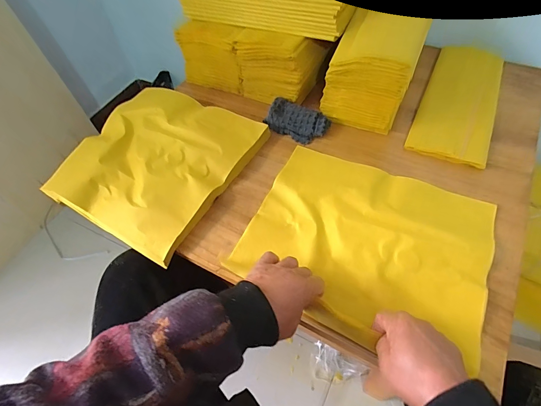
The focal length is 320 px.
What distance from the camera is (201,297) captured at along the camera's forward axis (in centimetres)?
29.8

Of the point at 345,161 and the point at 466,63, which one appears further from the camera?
the point at 466,63

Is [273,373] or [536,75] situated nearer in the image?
[536,75]

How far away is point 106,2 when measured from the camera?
1.07 meters

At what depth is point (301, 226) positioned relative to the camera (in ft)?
1.53

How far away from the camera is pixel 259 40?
54.6 cm

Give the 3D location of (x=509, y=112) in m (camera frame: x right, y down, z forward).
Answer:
(0.429, -0.163, 0.576)

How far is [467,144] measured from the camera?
1.692 feet

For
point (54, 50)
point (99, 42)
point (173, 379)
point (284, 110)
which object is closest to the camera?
point (173, 379)

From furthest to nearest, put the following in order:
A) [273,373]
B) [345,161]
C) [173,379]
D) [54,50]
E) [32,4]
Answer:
[54,50]
[32,4]
[273,373]
[345,161]
[173,379]

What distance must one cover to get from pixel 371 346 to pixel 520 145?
424 millimetres

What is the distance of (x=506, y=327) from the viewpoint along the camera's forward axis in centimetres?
37.4

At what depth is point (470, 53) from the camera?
0.66 meters

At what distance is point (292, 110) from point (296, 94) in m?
0.03

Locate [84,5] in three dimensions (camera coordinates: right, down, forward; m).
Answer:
(-0.589, -0.624, 1.020)

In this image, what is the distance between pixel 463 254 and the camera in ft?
1.37

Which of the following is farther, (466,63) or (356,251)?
(466,63)

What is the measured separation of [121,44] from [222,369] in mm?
1225

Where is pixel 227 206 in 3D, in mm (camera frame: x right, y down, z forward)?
(-67, 6, 505)

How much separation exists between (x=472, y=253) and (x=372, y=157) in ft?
0.69

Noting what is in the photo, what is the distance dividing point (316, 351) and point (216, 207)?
473mm

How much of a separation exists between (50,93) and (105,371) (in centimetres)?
107.3

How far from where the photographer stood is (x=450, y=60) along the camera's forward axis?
0.65 metres
